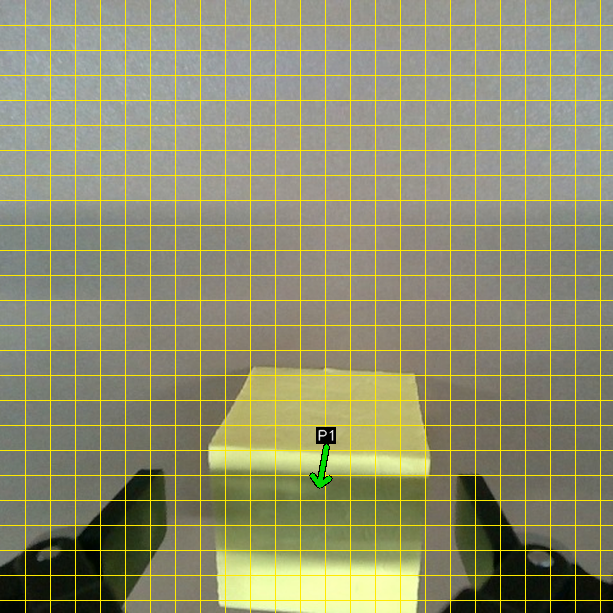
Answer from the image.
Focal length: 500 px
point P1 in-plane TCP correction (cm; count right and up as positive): 0.4, 1.6
